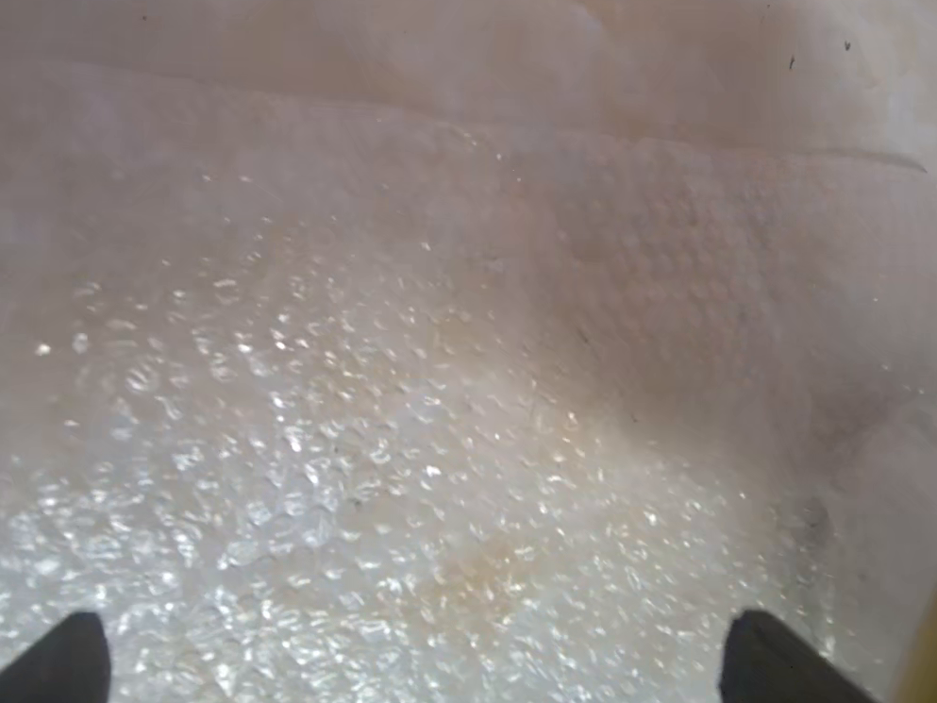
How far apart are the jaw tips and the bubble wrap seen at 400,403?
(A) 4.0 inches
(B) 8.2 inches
A
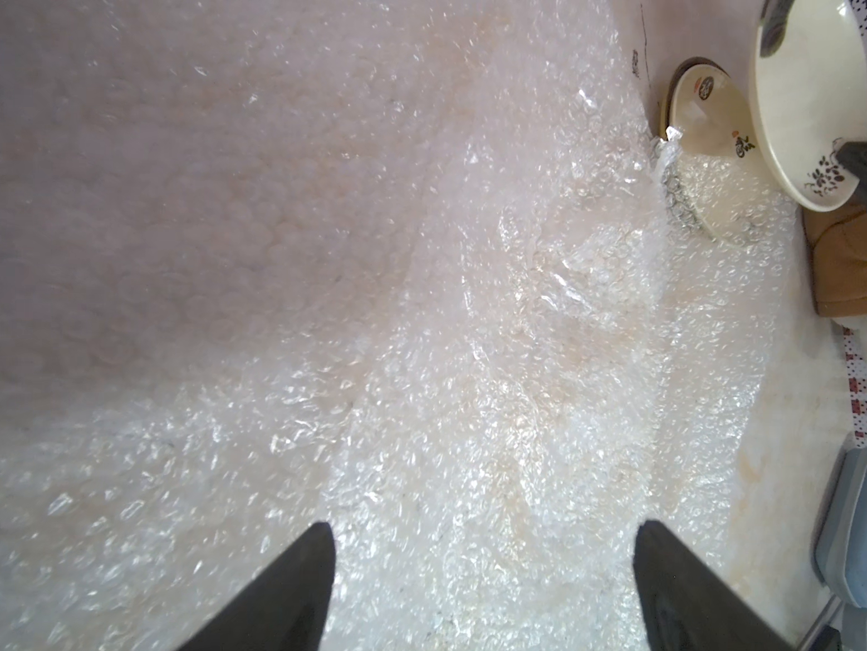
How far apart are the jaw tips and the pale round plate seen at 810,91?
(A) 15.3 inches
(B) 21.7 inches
A
